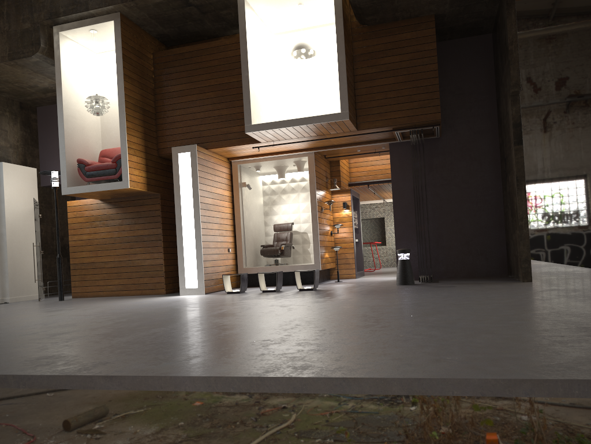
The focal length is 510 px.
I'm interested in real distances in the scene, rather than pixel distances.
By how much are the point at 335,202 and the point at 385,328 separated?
7.76 meters

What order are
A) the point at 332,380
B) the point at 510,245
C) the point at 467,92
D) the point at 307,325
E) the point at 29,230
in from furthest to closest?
the point at 29,230
the point at 467,92
the point at 510,245
the point at 307,325
the point at 332,380

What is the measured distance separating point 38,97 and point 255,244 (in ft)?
21.8

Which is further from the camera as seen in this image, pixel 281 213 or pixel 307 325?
pixel 281 213

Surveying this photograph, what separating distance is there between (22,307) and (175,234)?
347 cm

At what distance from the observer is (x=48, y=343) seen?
15.7 feet

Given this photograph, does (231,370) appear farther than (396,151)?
No

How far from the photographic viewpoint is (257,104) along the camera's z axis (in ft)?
33.1

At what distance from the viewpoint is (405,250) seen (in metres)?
9.76

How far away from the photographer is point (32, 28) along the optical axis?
10.5 metres

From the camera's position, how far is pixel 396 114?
986 centimetres

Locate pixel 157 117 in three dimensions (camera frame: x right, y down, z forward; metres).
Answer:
(-3.05, -2.88, 11.29)

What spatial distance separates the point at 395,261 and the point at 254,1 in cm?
1282

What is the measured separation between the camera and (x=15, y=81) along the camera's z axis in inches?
464

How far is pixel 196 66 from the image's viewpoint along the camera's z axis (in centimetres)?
1102

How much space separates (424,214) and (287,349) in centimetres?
740

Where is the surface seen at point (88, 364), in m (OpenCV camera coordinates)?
(-1.47, 0.83, 3.63)

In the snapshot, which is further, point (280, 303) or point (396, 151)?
point (396, 151)

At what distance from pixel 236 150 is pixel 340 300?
5.18m

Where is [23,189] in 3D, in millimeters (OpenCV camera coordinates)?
(-6477, -1374, 12193)

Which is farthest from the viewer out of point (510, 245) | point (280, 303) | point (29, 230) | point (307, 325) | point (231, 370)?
point (29, 230)

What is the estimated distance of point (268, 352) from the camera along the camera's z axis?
368 cm

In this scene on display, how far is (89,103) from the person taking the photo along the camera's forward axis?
10590mm
